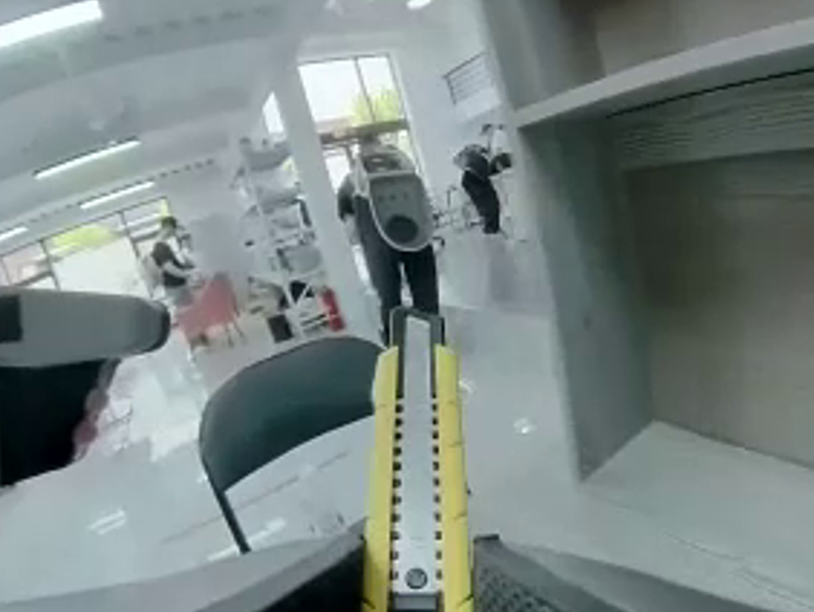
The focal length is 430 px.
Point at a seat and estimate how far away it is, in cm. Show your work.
Pixel: (290, 399)
Edges: (214, 490), (352, 338)
Span in pixels = √((352 − 214)² + (490 − 338)²) = 205 px
Real span ≈ 40.6 cm
Depth = focal length × real span / span in pixels = 430 × 40.6 / 205 = 85.2 cm
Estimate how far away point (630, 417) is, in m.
0.429
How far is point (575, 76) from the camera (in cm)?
34.1
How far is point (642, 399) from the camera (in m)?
0.437
